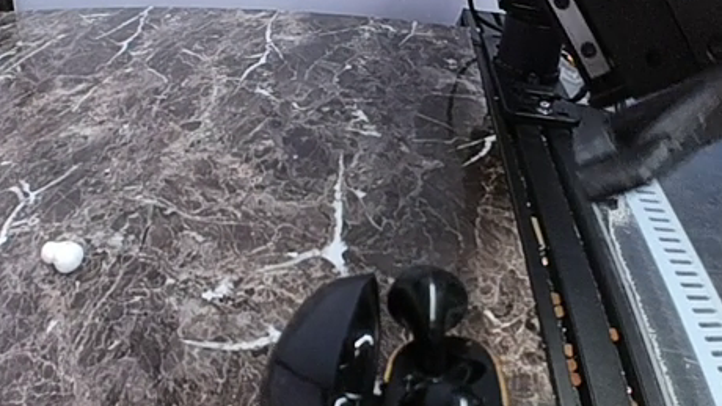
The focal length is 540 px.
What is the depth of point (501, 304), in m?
0.287
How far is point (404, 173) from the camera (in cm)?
37.2
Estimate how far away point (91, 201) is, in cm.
30.3
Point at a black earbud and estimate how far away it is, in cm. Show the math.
Location: (427, 297)
Edge pixels: (387, 302), (452, 327)
Apparent size = sqrt((452 - 387)^2 + (327 - 302)^2) = 70 px
True size: about 1.4 cm
Depth = focal length * true size / apparent size = 540 * 1.4 / 70 = 10.8 cm
